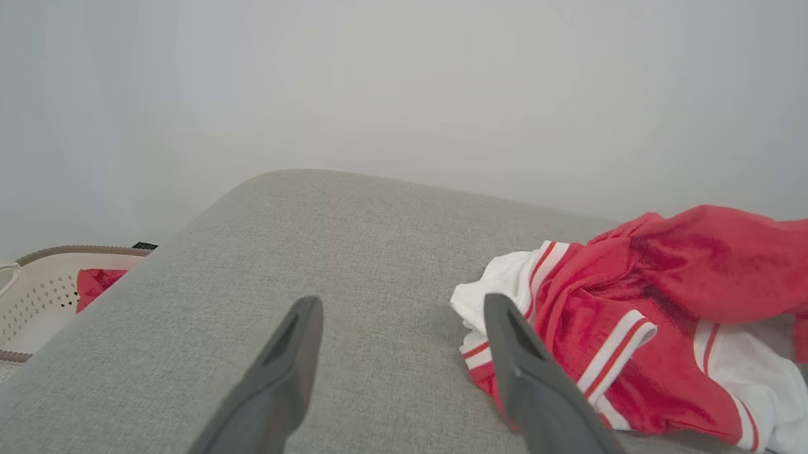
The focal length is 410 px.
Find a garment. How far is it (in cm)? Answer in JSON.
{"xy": [699, 378], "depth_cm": 23.5}
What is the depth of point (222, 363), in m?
0.26
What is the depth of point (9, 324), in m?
0.61
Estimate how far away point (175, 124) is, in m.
0.74
